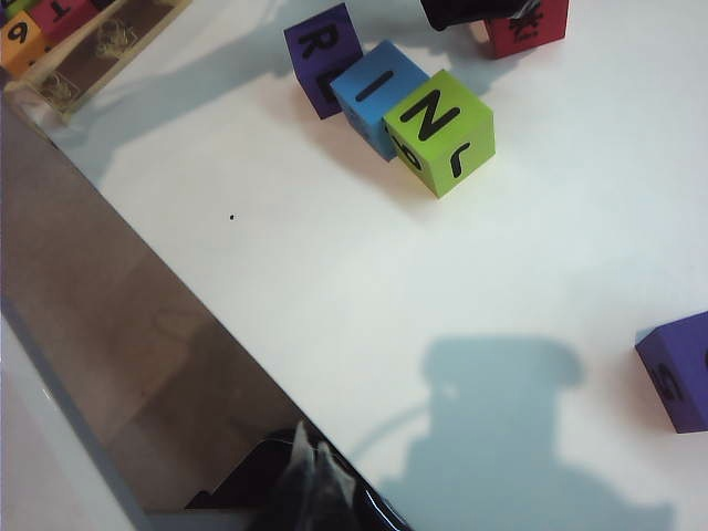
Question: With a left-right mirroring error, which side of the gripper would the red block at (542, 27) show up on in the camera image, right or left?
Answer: Left.

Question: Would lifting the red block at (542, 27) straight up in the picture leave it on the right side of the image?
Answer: Yes.

